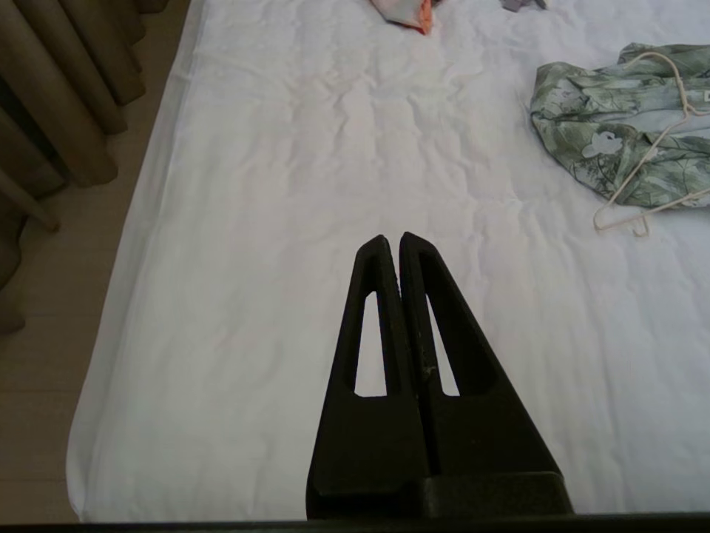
Q1. Give me the depth of the point at (x=302, y=446). Measure in centimeters.
A1. 47.6 centimeters

Q2. Which is nearer to the camera, would you say: the point at (x=14, y=433) or the point at (x=262, y=163)?
A2. the point at (x=262, y=163)

Q3. Find the distance between the point at (x=165, y=394) and the camera. Measure in centimeters.
A3. 48.4 centimeters

Q4. I'd like the distance from the camera to the point at (x=115, y=180). Measure in centimeters.
A4. 145.9 centimeters

Q5. How far back from the lens is the point at (x=80, y=243)? Measure in centimeters.
A5. 130.2 centimeters

Q6. At what distance from the camera does the point at (x=318, y=236) appear? Measure in centimeters.
A6. 64.6 centimeters

Q7. Estimate, in the real 3D scene, the distance from the point at (x=165, y=394) to the point at (x=318, y=236). Measure in centimeters.
A7. 27.7 centimeters

Q8. Quick check: how far is the point at (x=14, y=433) from the point at (x=115, y=180)? Measure in centimeters.
A8. 77.7 centimeters

